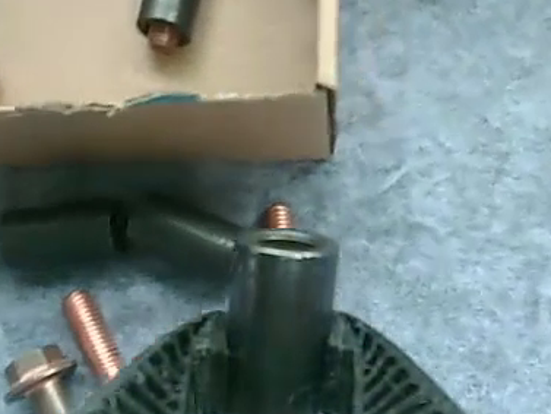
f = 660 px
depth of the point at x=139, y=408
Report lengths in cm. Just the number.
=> 9
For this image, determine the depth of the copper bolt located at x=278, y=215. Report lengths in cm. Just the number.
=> 20
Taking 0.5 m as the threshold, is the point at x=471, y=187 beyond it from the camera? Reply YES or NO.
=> NO
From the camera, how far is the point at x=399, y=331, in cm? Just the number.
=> 19
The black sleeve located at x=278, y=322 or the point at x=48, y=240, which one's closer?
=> black sleeve located at x=278, y=322
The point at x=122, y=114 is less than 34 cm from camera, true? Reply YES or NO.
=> YES
